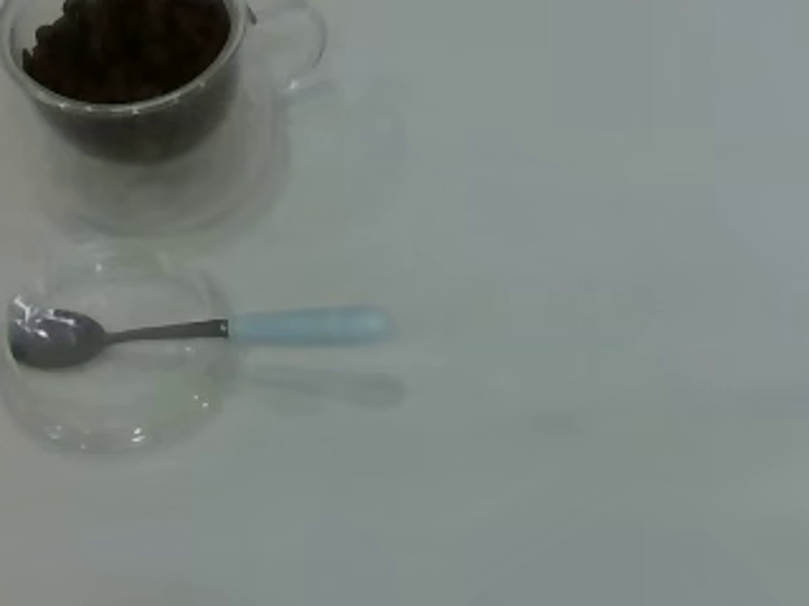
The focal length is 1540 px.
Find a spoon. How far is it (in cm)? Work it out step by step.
Position in the image: (51, 338)
Endpoints: (8, 340), (386, 336)
Apparent size = √((386 - 8)² + (340 - 336)²) = 378 px
Physical size ≈ 13.7 cm
Distance from the camera = focal length · physical size / apparent size = 1540 · 13.7 / 378 = 55.8 cm
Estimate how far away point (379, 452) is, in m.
0.542
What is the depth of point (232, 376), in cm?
55.9
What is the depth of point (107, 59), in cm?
55.6
